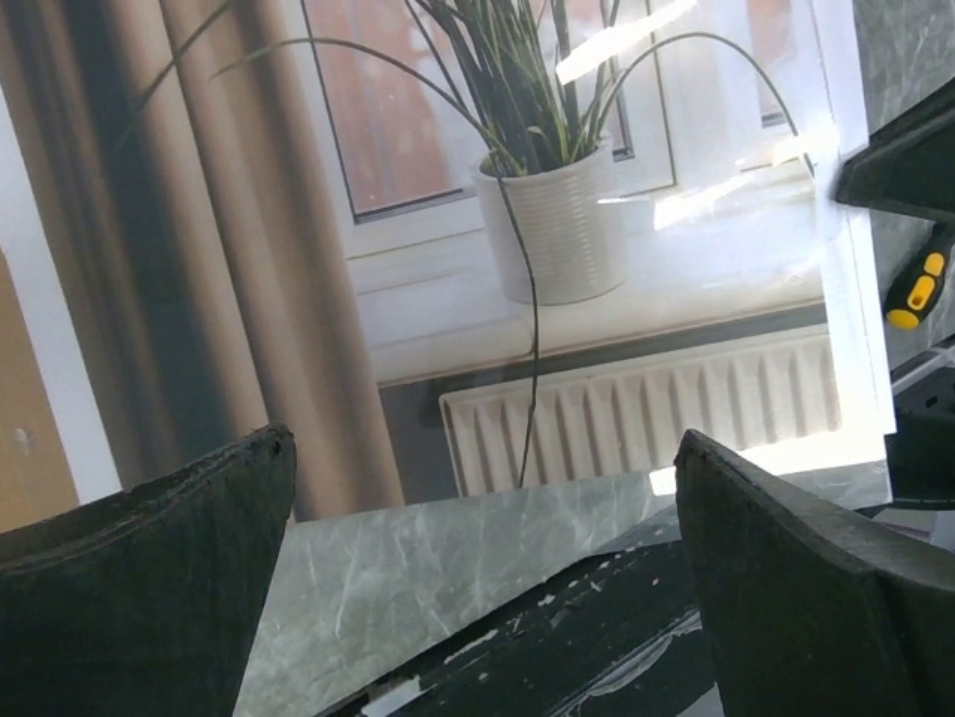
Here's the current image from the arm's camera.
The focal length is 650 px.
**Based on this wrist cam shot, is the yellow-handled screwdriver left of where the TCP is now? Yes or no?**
No

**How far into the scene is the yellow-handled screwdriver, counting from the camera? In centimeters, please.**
Approx. 46.4 centimetres

